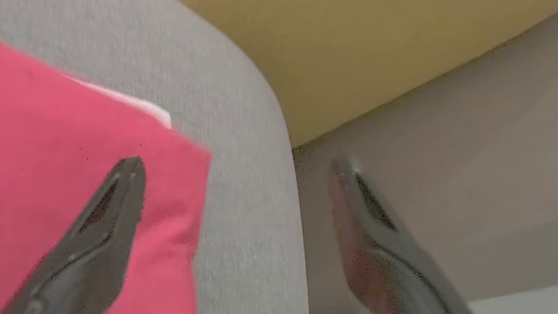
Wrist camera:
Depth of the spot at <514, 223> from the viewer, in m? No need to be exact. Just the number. 0.47
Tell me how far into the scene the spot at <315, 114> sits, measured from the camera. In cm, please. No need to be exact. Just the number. 56
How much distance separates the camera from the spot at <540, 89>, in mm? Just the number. 480
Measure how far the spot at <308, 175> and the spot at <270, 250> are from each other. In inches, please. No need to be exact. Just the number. 13
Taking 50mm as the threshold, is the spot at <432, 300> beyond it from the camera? yes
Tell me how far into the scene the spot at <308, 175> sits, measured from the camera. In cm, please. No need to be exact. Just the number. 65
